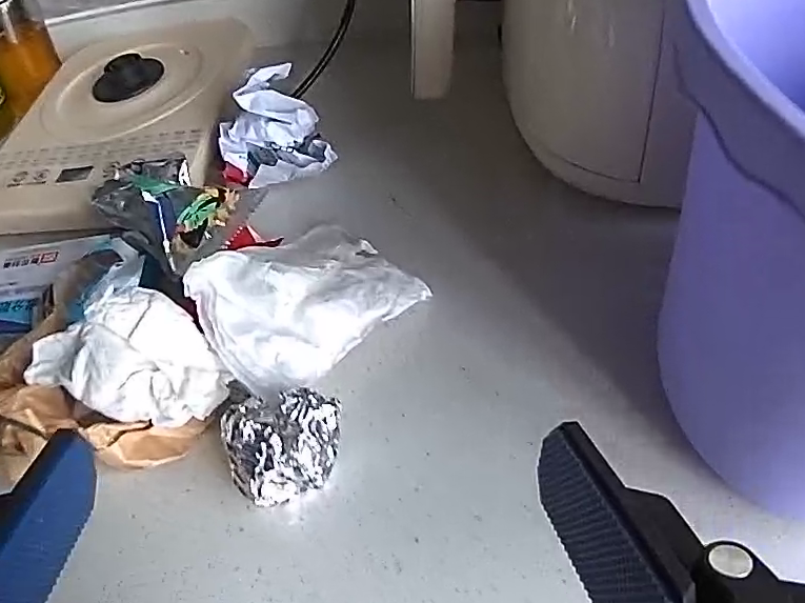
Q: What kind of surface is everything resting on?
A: A plain, light grey surface
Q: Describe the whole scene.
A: Two gripper jaws reach in from the bottom of the view toward a pile of crumpled paper, wrappers and foil on the left. A beige appliance with a black knob sits behind the pile, and a purple bin stands on the right. A rounded, pale object is in the background.
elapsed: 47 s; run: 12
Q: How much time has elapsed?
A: 47 s
Q: the foil ball @ (x=283, y=443) broader than 4 in
(yes/no)
A: No
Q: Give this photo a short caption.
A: Gripper facing crumpled rubbish and a bin
